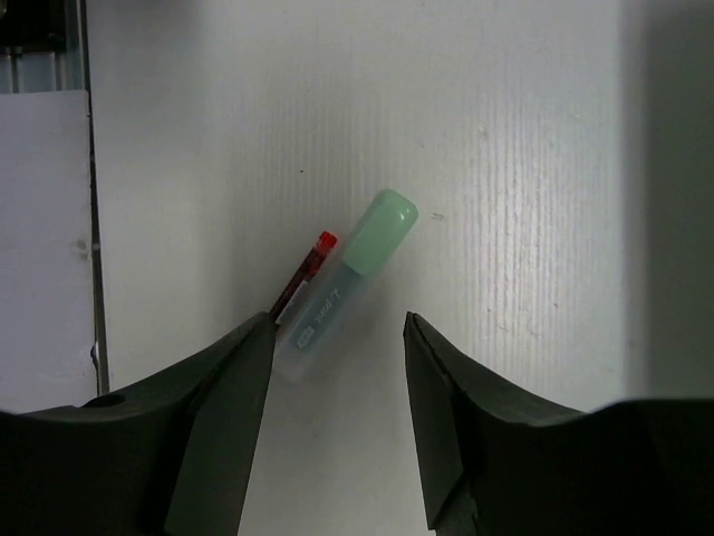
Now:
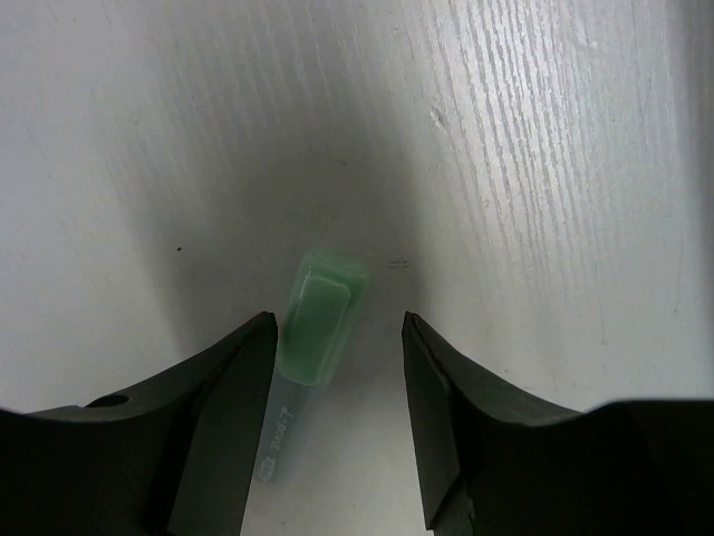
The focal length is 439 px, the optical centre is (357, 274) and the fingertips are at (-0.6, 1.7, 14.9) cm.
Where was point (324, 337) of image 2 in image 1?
[381, 242]
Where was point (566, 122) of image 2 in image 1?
[555, 154]
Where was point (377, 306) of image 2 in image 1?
[416, 241]
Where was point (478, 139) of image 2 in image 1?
[503, 151]
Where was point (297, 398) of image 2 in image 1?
[348, 284]
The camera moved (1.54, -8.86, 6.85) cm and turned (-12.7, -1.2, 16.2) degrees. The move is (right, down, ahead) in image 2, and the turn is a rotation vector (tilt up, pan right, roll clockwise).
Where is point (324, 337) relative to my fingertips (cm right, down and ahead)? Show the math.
Match in image 1: (381, 242)
Lens distortion: small
With the camera's turn undone = (381, 242) rotated by (12.7, 1.2, -16.2) degrees = (367, 135)
Parallax in y = 135 - 337 = -202 px
Pixels from centre = 135 - 274 = -139 px
Depth = (focal length · move down - pixels from centre · move ahead) / parallax = (439 · (-8.86) - (-139) · 6.85) / (-202) = (-3889.54 - (-952.15)) / (-202) = -2937.39 / (-202) = 14.5 cm
Right of the camera = (x - centre x) · depth / focal length = (324 - 357) · 14.5 / 439 = -1.1 cm
Down from the camera = (y - centre y) · depth / focal length = (337 - 274) · 14.5 / 439 = 2.1 cm
From the fingertips = (right, down, depth) - fingertips = (-1.1, 2.1, 14.5) - (-0.6, 1.7, 14.9) = (-0.5, 0.4, -0.4) cm
Between the fingers? yes
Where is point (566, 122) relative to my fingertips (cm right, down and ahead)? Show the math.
Match in image 1: (555, 154)
Lens distortion: small
With the camera's turn undone = (555, 154) rotated by (12.7, 1.2, -16.2) degrees = (527, -20)
Parallax in y = -20 - 122 = -142 px
Pixels from centre = -20 - 274 = -294 px
Depth = (focal length · move down - pixels from centre · move ahead) / parallax = (439 · (-8.86) - (-294) · 6.85) / (-142) = (-3889.54 - (-2013.9)) / (-142) = -1875.64 / (-142) = 13.2 cm
Right of the camera = (x - centre x) · depth / focal length = (566 - 357) · 13.2 / 439 = 6.3 cm
Down from the camera = (y - centre y) · depth / focal length = (122 - 274) · 13.2 / 439 = -4.6 cm
From the fingertips = (right, down, depth) - fingertips = (6.3, -4.6, 13.2) - (-0.6, 1.7, 14.9) = (6.9, -6.3, -1.7) cm
Between the fingers? no
